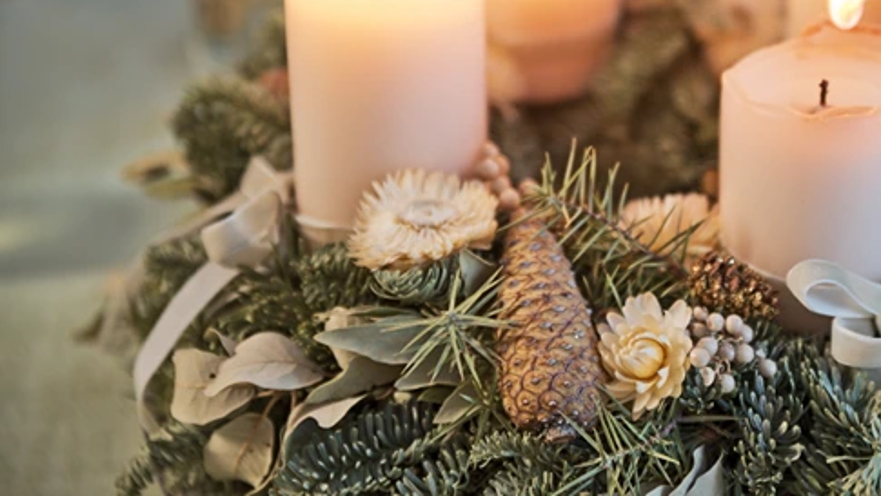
Quick one: depth of the pine cone at x=545, y=337? Answer in mm.
~799 mm.

Say how far the tall white candle at x=380, y=48 is from the white ribbon bow at x=227, y=260. Answer in mm.
~105 mm.

Quick check: how far is the surface at x=8, y=344 from the pine cone at x=545, y=337? Answer in mm.
~305 mm.

From the viewpoint of this shot, is the surface at x=640, y=2 under 800 mm away? Reply YES or NO.
NO.

